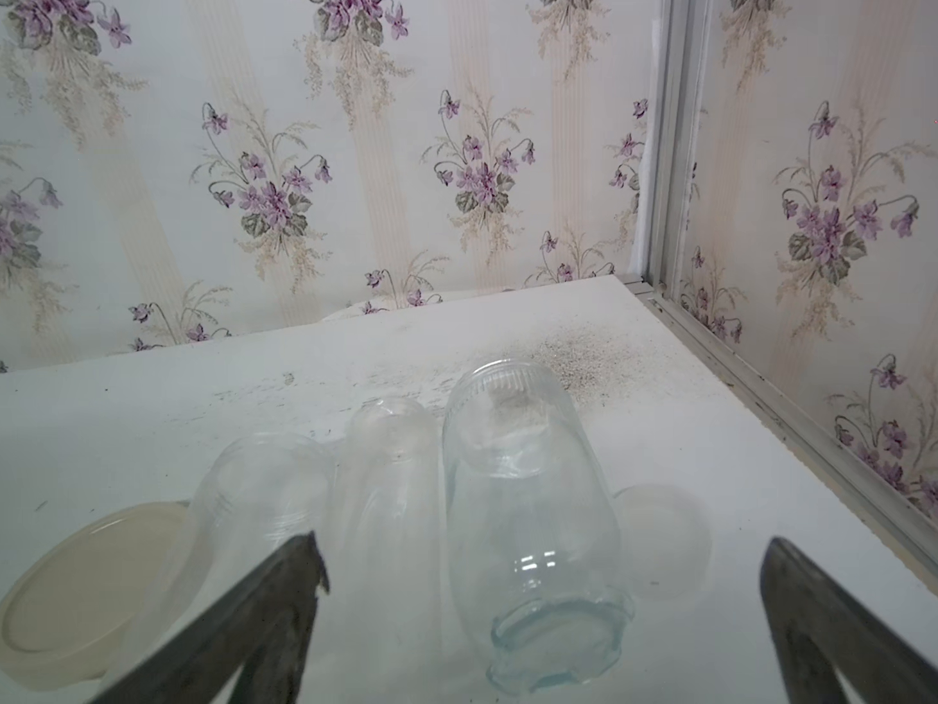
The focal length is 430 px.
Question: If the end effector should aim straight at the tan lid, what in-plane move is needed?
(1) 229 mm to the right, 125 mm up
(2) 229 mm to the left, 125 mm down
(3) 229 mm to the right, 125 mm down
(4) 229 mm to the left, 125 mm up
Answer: (2)

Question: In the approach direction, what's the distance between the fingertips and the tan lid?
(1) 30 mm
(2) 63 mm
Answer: (2)

